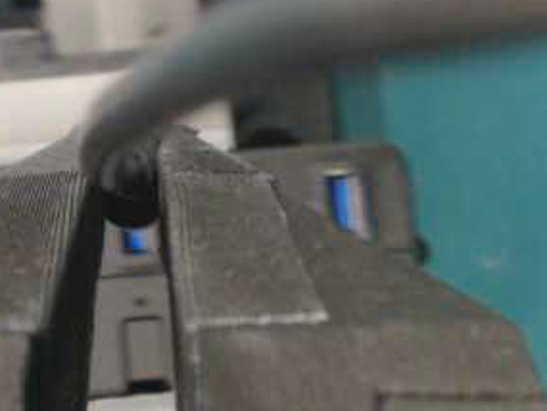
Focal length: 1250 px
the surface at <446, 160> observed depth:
12.2 inches
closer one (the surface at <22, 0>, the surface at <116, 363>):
the surface at <116, 363>
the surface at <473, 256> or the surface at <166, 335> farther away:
the surface at <473, 256>
